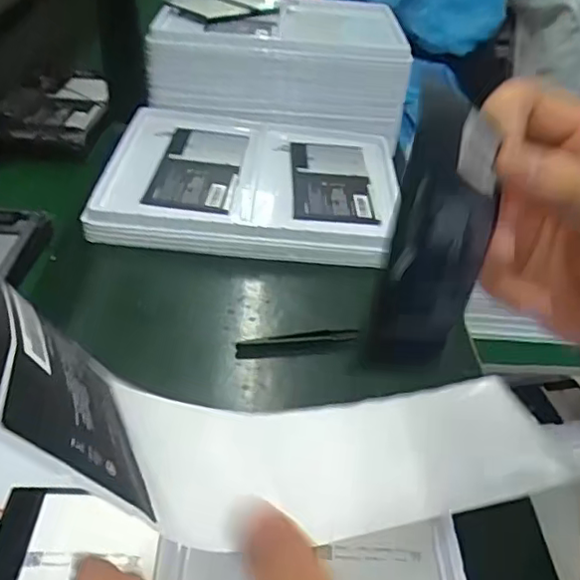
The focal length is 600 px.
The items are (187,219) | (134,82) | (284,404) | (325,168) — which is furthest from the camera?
(134,82)

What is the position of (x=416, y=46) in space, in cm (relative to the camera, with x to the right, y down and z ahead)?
(23.6, -45.5, 111.4)

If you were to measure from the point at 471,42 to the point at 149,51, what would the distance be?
73.0 centimetres

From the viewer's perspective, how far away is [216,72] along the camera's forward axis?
73.3 cm

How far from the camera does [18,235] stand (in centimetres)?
57.6

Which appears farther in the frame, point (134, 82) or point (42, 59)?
point (42, 59)

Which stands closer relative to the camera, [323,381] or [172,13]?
[323,381]

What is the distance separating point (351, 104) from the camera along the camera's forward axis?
2.466 ft

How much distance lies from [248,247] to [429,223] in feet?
1.430

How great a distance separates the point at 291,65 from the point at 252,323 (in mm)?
371

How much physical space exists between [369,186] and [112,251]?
0.282 m

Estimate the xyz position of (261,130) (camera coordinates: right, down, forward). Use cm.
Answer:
(-3.6, -20.1, 75.3)

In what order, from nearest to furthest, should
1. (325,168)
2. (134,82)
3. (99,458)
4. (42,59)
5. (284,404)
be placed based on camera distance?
(99,458)
(284,404)
(325,168)
(134,82)
(42,59)

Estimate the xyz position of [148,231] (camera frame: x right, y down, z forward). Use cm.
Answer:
(-13.9, -5.8, 58.8)

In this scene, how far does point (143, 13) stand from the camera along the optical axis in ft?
2.498

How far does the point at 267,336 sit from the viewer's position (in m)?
0.512

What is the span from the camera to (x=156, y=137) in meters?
0.705

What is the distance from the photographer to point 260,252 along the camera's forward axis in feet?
1.967

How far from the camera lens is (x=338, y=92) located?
75.3 centimetres

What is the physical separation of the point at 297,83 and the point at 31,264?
393 mm

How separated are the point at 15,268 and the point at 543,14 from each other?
143.6 centimetres

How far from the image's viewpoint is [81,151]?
2.404 feet

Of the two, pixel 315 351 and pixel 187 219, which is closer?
pixel 315 351
